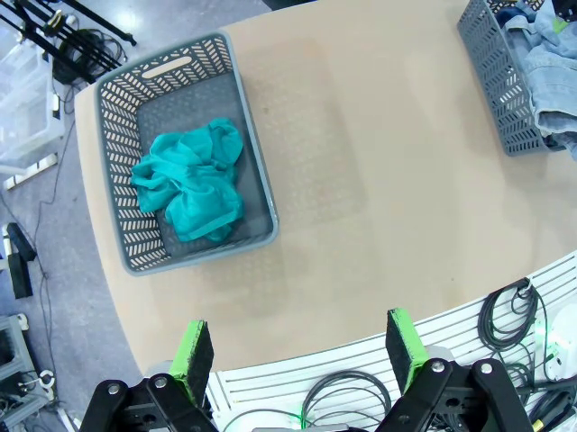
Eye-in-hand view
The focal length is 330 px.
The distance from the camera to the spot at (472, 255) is 19.5 inches.
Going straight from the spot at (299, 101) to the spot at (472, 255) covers 15.5 inches.
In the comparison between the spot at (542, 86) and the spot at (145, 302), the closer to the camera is the spot at (542, 86).
